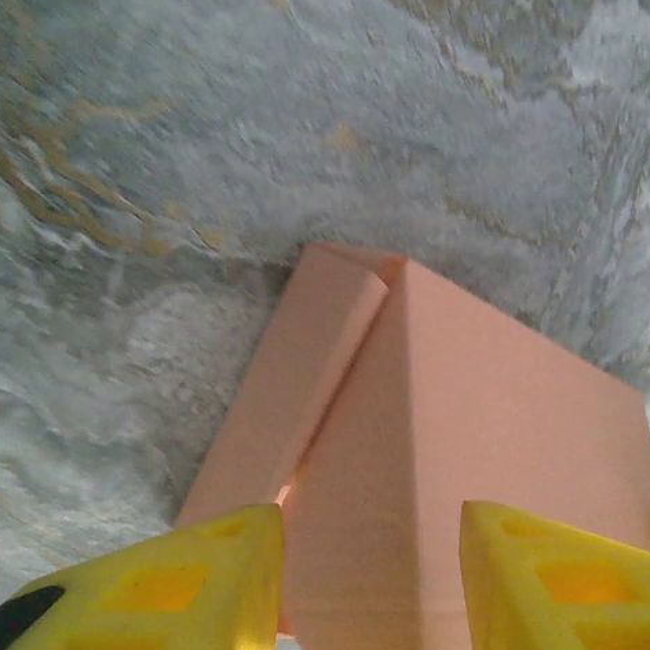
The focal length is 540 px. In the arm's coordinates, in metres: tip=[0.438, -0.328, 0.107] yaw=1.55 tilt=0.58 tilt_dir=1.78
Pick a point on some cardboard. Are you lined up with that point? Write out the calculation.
Cardboard: pixel (397, 400)
Where the gripper would land: (217, 371)
Offset right in the picture ~ 0.023 m
Offset up in the picture ~ 0.009 m, ignoring height (the point only appears below the landing spot because of the viewpoint)
Picture right, in the arm's axes = (cos(yaw), sin(yaw)) = (cos(1.55), sin(1.55)) = (0.021, 1.000)
Picture up, in the arm's axes = (-sin(yaw), cos(yaw)) = (-1.000, 0.021)
Move = offset right * picture right + offset up * picture up = 0.023 * (0.021, 1.000) + 0.009 * (-1.000, 0.021) = (-0.009, 0.023) m
New position = tip + move = (0.438, -0.328) + (-0.009, 0.023) = (0.429, -0.305) m
Length of the move = sqrt((-0.009)**2 + 0.023**2) = 0.025 m
Lined up (within 0.02 m)? 0.025 >= 0.02, so no
